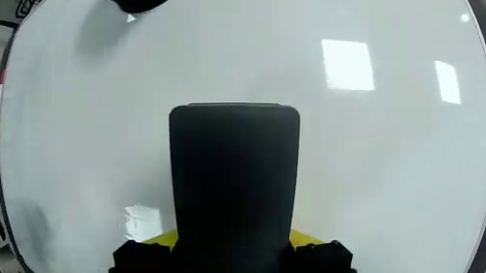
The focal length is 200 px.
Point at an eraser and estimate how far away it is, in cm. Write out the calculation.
Position in the image: (234, 197)
Edges: (175, 208), (292, 208)
Span in the image = 292 - 175 = 117 px
Actual span ~ 4.9 cm
Depth = focal length * actual span / span in the image = 200 * 4.9 / 117 = 8.4 cm
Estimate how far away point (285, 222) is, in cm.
8.1
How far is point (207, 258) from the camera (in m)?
0.09
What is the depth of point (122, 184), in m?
0.15
